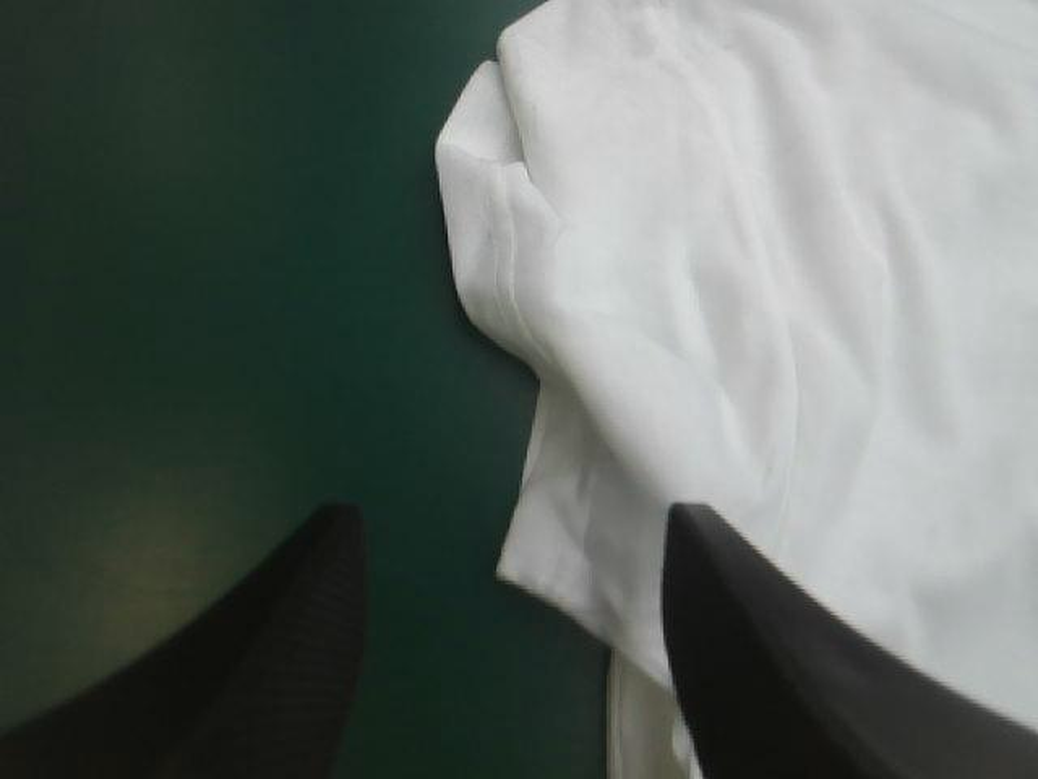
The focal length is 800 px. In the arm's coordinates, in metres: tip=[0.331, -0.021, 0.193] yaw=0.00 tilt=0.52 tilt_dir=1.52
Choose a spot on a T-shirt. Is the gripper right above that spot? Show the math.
T-shirt: at (743, 219)
Going straight down, the gripper lands at: (507, 521)
Gap right in the picture ≈ 0.070 m
Gap up in the picture ≈ 0.085 m
Picture right, in the arm's axes = (cos(yaw), sin(yaw)) = (cos(0.00), sin(0.00)) = (1.000, 0.000)
Picture up, in the arm's axes = (-sin(yaw), cos(yaw)) = (0.000, 1.000)
Move = gap right × picture right + gap up × picture up = 0.070 × (1.000, 0.000) + 0.085 × (0.000, 1.000) = (0.070, 0.085) m
Target = tip + move = (0.331, -0.021) + (0.070, 0.085) = (0.401, 0.064) m
Distance to move = √(0.070² + 0.085²) = 0.110 m
Lined up (within 0.02 m)? 0.110 ≥ 0.02, so no
